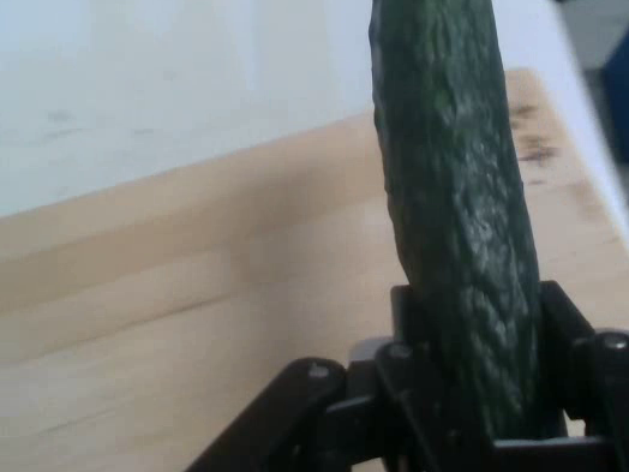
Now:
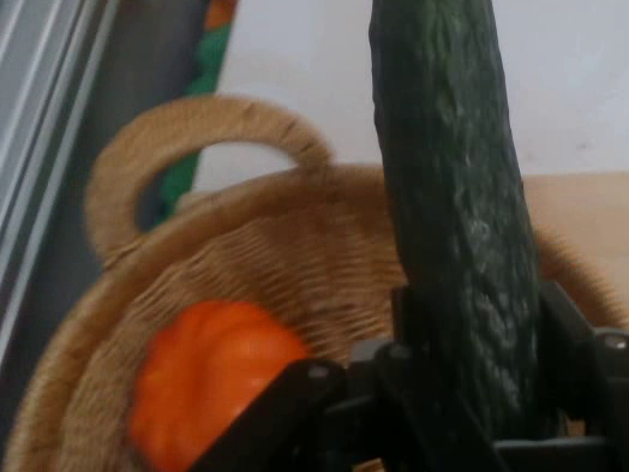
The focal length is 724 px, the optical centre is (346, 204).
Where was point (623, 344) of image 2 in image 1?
on the gripper
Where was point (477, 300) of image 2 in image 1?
moved
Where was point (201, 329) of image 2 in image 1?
out of view
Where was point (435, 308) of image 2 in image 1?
moved
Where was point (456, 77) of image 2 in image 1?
moved
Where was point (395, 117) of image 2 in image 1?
moved
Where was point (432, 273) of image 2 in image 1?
moved
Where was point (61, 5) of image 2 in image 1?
out of view
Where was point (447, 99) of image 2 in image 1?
moved
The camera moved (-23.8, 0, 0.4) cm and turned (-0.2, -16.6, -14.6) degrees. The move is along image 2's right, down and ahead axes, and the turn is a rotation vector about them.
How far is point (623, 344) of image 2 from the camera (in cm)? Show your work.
In image 1: it moves with the camera, so can't triangulate
Estimated depth ≈ 13.2 cm
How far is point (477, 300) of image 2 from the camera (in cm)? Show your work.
In image 1: it moved, so can't triangulate
Estimated depth ≈ 14.6 cm
